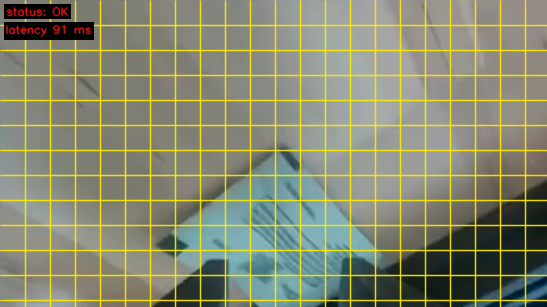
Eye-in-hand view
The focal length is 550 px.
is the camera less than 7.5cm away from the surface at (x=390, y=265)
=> no
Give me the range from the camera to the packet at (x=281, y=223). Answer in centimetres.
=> 12.5cm
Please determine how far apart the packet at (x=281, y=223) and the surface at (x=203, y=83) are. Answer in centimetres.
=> 4.4cm
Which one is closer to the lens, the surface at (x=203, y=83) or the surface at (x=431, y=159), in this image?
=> the surface at (x=203, y=83)
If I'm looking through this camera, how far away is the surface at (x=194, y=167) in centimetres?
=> 10.7cm
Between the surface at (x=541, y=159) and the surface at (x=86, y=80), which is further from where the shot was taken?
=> the surface at (x=541, y=159)
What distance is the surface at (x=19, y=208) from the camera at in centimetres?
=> 10.0cm
